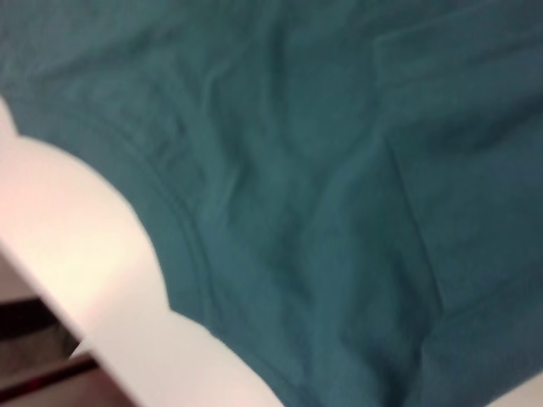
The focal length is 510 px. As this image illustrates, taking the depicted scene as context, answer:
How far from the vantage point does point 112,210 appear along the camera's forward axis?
0.910 ft

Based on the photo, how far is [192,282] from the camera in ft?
0.827

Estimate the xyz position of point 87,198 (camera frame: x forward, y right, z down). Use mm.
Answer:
(283, -104, -3)

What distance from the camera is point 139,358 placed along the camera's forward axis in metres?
0.269

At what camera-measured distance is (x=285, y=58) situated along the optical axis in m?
0.251

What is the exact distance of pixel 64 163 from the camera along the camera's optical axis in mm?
290

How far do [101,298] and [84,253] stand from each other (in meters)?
0.026

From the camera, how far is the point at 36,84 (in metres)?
0.301

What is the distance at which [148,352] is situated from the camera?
268mm

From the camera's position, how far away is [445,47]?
224 mm

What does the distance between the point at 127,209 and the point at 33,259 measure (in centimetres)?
6.9

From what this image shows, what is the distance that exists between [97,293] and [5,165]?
9.9 cm

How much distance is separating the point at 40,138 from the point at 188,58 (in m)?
0.102

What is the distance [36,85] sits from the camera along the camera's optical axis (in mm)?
301

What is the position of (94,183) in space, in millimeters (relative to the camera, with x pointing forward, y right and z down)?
(282, -100, -12)

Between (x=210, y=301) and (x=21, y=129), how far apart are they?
15.8 centimetres

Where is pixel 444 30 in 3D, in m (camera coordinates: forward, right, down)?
(0.224, 0.072, -0.076)

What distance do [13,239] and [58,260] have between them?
3.5 cm
